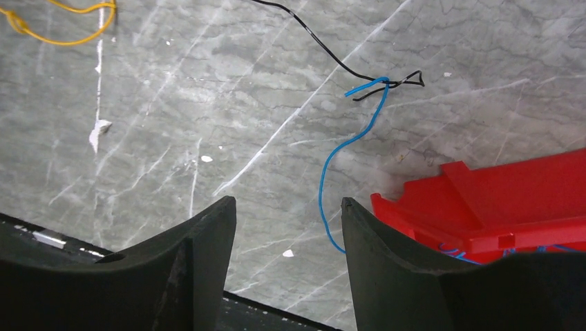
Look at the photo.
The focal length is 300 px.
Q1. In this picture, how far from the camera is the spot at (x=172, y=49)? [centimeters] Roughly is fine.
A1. Approximately 19 cm

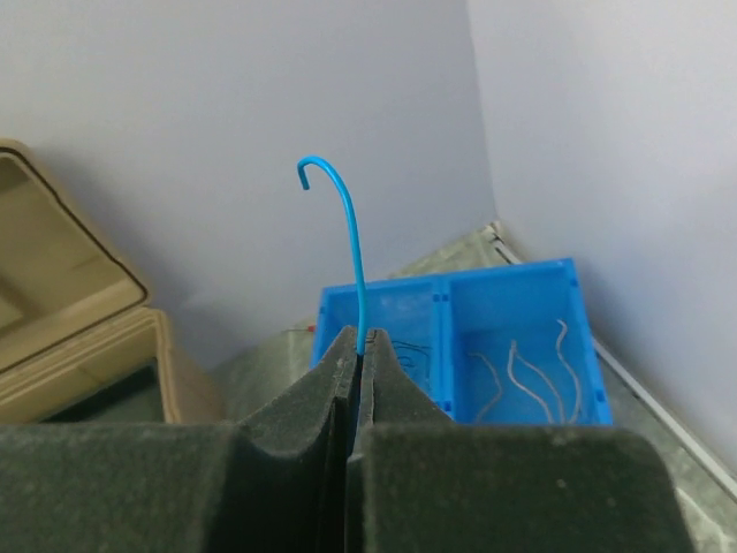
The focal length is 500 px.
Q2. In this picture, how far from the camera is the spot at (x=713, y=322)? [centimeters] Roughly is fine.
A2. Approximately 43 cm

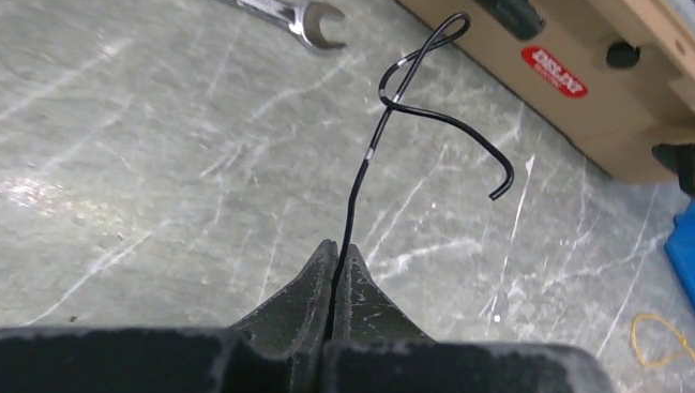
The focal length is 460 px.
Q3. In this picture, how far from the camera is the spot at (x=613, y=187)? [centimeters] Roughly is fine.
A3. Approximately 54 cm

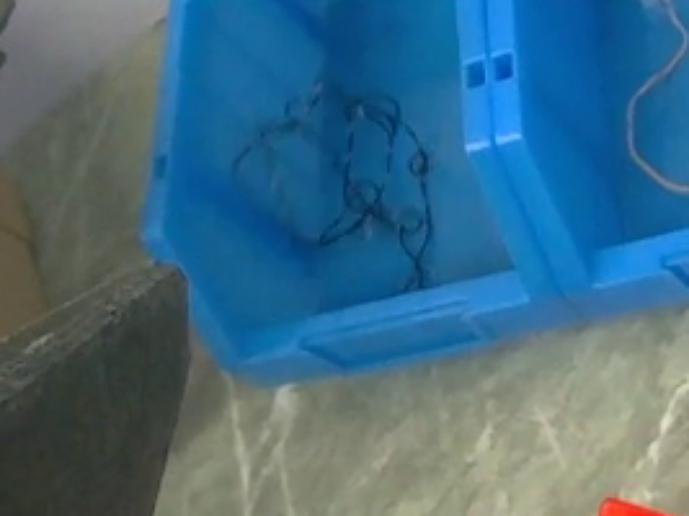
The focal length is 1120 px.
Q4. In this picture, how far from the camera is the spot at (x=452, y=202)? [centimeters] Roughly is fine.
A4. Approximately 52 cm

